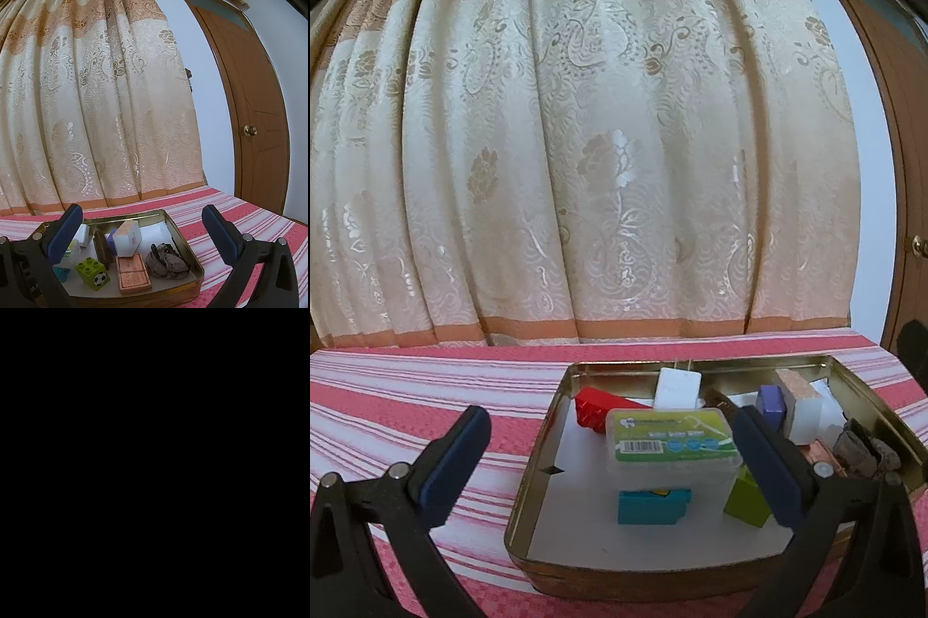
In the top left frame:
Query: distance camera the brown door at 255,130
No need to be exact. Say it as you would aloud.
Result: Twenty-five inches.
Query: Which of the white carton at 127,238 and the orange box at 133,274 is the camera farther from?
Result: The white carton.
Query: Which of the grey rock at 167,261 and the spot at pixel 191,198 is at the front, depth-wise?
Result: The grey rock at 167,261.
